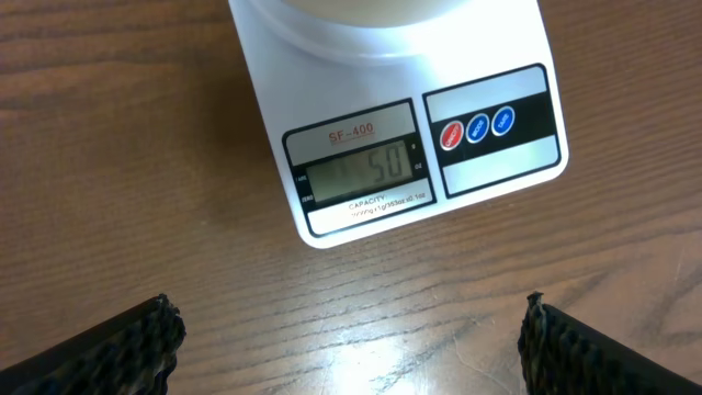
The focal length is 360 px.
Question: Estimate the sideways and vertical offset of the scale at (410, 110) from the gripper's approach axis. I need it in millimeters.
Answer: right: 29 / up: 34

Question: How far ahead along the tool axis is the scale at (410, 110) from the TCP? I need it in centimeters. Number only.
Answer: 10.8

